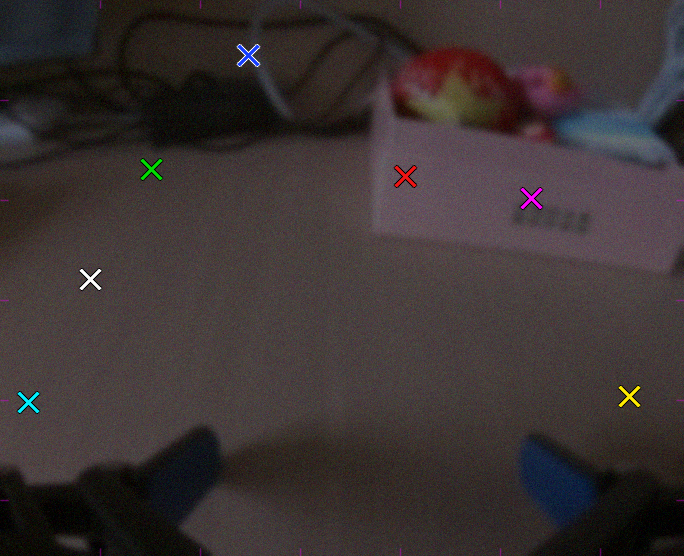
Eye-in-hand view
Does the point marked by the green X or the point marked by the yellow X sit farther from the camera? the point marked by the green X
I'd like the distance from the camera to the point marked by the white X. roughly 0.235 metres
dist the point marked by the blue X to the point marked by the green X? roughly 0.153 metres
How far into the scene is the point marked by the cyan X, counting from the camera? roughly 0.168 metres
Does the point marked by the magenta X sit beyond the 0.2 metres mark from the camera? yes
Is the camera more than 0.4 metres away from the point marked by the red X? no
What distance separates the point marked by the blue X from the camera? roughly 0.427 metres
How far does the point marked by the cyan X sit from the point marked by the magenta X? roughly 0.267 metres
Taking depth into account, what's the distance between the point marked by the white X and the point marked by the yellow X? roughly 0.261 metres
